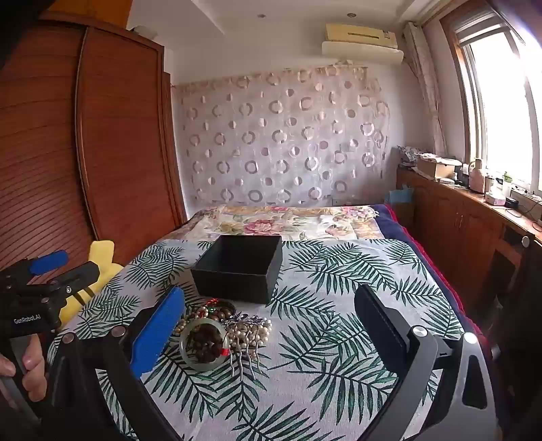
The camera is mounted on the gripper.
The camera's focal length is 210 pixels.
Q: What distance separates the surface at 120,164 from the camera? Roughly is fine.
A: about 0.88m
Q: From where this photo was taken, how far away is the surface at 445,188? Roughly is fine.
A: about 1.10m
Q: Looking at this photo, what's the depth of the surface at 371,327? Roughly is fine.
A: about 0.08m
